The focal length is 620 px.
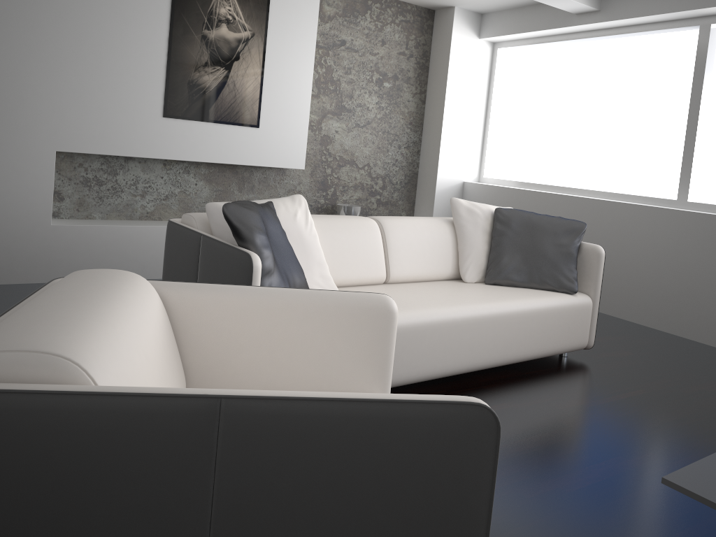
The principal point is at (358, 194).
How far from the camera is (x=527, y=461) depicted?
7.29ft

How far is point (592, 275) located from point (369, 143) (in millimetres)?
2716

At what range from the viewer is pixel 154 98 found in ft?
14.2

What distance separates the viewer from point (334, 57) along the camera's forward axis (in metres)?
5.42

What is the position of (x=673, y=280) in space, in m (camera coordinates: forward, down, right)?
(4.32, 0.60, 2.22)

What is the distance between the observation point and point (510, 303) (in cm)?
308

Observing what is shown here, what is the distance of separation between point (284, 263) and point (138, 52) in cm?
244

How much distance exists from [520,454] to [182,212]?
10.9 ft

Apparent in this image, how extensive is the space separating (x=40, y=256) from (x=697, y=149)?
15.1ft

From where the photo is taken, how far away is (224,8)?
4.52 meters

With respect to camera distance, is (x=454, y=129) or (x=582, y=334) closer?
(x=582, y=334)

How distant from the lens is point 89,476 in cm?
91

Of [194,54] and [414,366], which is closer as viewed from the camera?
[414,366]

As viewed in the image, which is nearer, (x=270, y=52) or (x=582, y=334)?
(x=582, y=334)

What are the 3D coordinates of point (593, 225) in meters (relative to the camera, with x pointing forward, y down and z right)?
(4.87, 0.24, 1.86)

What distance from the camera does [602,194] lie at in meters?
5.04

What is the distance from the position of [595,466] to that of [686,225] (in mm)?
2589

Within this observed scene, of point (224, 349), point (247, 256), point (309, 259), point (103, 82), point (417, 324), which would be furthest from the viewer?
point (103, 82)

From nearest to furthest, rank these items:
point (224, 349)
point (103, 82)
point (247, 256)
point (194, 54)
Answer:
point (224, 349) → point (247, 256) → point (103, 82) → point (194, 54)

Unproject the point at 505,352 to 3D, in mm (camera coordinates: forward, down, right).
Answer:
(3044, 782, 731)

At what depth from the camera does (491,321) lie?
2.95 meters

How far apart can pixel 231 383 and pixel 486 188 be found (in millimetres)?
4491

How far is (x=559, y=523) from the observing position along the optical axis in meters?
1.85
